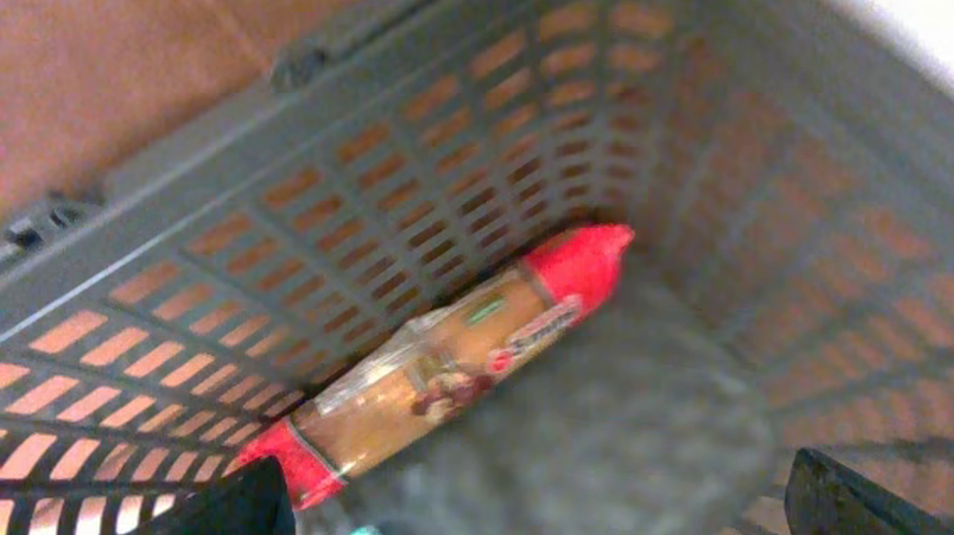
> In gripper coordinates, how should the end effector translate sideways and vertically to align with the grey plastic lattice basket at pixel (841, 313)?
The gripper should go 14.0 centimetres right and 4.9 centimetres down.
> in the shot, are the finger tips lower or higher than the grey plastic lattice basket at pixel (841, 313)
The finger tips are lower in the shot.
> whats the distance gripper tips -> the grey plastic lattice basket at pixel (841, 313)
It measures 21.3 centimetres.
